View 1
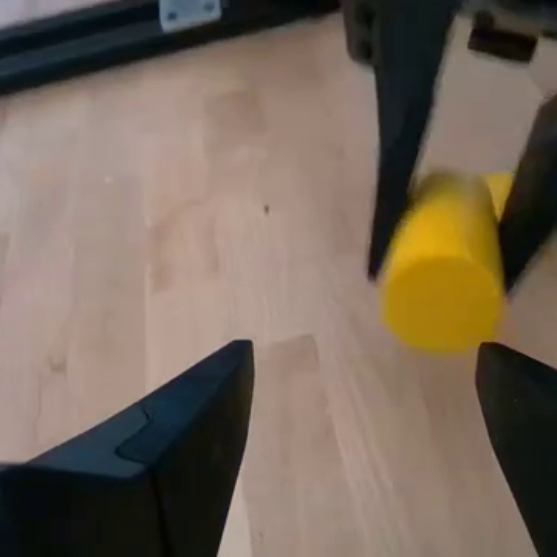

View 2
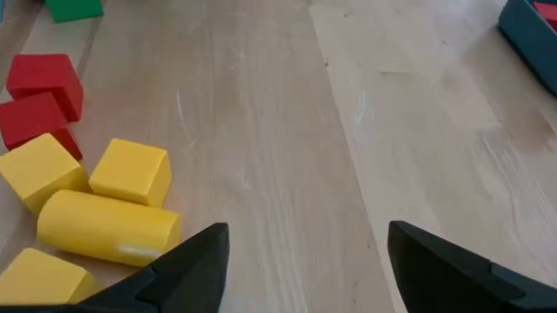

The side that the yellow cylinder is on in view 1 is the right.
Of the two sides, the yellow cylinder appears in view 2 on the left.
